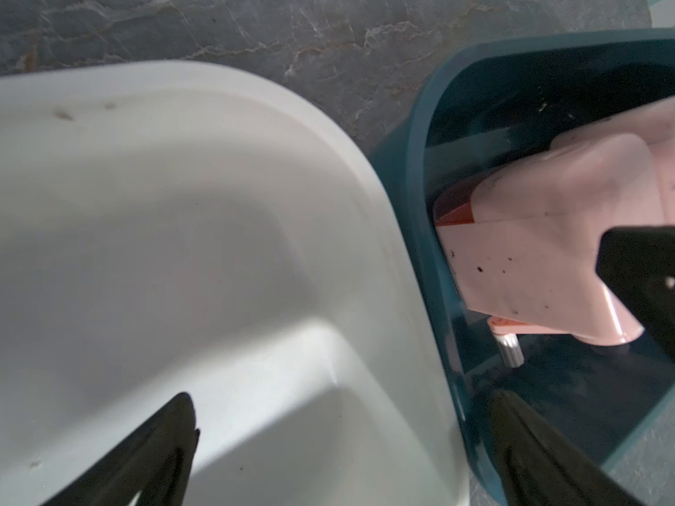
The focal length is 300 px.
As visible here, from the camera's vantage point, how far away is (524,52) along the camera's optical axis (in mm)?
108

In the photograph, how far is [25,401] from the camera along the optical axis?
0.329 ft

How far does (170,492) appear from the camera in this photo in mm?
88

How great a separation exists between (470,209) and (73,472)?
0.613 feet

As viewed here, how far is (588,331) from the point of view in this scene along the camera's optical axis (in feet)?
0.372

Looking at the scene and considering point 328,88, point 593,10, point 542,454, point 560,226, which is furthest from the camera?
point 593,10

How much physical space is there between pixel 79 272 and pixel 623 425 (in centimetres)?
23.0

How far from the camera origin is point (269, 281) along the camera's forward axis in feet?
0.434

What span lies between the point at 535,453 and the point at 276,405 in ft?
0.322

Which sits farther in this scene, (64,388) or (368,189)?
(64,388)

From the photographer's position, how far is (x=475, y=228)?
14.5cm

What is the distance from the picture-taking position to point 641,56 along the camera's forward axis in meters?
0.160

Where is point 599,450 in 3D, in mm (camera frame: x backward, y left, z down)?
(-128, -111, 78)

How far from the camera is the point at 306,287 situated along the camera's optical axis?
0.138m

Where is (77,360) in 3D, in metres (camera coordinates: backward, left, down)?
(-0.106, 0.091, 0.035)

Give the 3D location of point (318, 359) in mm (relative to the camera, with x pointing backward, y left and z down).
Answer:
(-141, 9, 47)

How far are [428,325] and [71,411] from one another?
0.410 feet

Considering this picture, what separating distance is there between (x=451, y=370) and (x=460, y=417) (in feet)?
0.052

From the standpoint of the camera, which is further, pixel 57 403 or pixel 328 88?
pixel 328 88

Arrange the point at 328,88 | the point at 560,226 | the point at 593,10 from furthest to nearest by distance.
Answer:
1. the point at 593,10
2. the point at 328,88
3. the point at 560,226

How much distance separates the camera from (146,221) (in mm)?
114

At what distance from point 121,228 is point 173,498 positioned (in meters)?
0.085

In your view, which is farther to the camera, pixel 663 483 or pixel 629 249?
pixel 663 483
